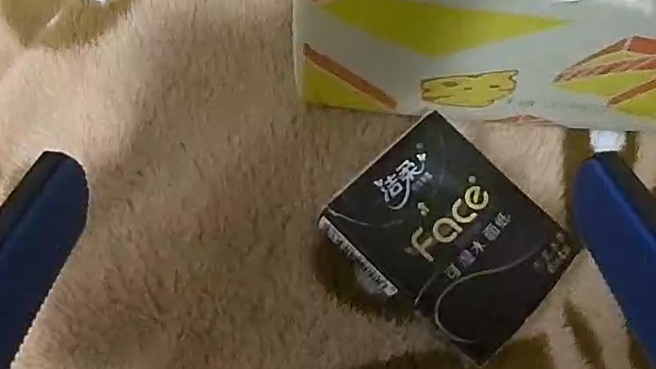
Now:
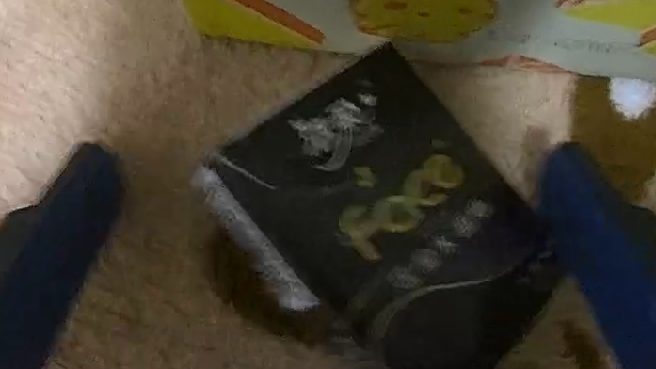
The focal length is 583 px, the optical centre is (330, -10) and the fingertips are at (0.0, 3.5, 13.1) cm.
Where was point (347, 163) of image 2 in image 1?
[410, 202]
